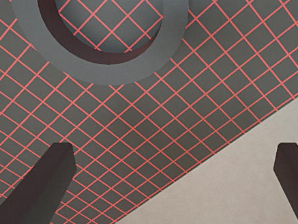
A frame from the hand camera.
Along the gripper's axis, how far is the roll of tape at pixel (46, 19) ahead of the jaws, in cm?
Roughly 9.3 centimeters
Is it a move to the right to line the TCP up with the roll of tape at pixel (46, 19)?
No
